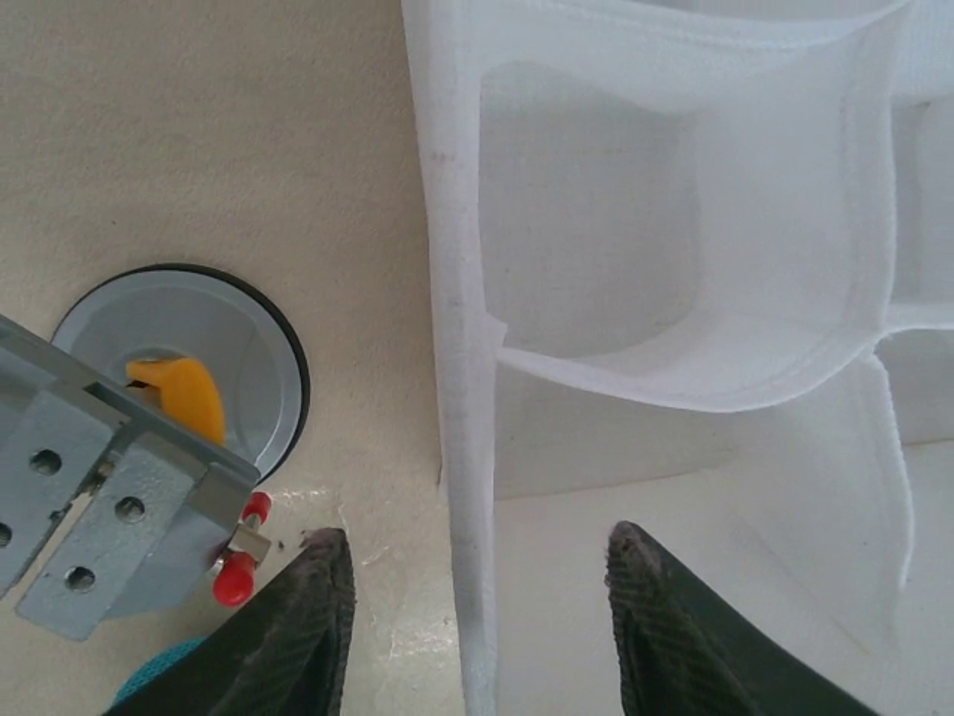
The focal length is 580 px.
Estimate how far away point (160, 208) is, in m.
0.167
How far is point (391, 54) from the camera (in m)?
0.166
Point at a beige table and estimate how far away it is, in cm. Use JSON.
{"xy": [194, 136], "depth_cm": 16.3}
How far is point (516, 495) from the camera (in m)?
0.181
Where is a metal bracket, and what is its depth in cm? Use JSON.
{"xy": [106, 506], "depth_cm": 9.8}
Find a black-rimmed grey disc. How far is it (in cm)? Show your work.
Location: (246, 336)
Edge pixels: (103, 282), (306, 415)
Size in the image = sqrt((306 - 103)^2 + (415 - 282)^2) = 243 px
Actual size ≈ 6.9 cm
Depth = focal length * actual size / size in the image = 580 * 6.9 / 243 = 16.5 cm
